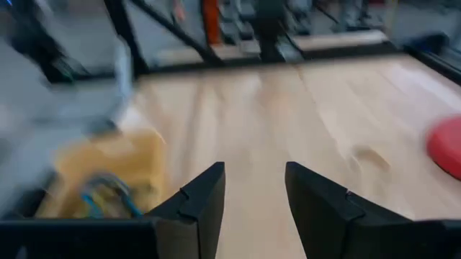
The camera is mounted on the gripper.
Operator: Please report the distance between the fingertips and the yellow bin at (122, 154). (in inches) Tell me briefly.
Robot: It measures 10.9 inches.
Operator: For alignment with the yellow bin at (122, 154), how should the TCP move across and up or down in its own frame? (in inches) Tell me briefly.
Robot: You'd move 6.6 inches to the left and 3.6 inches down.
